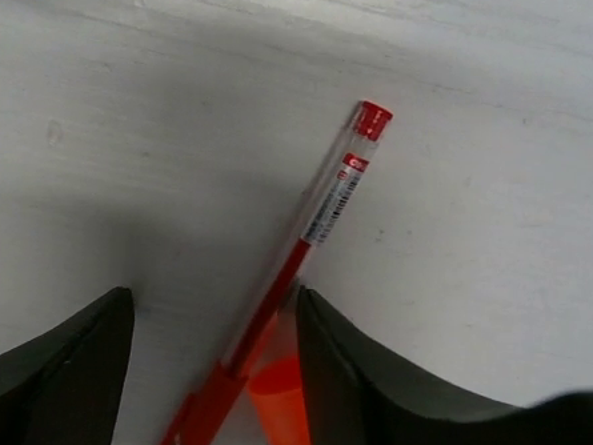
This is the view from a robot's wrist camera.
[INFO] the red pen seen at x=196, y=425 left/right from fingers: left: 0.6 cm
[INFO] the red pen distance from viewpoint: 16.0 cm
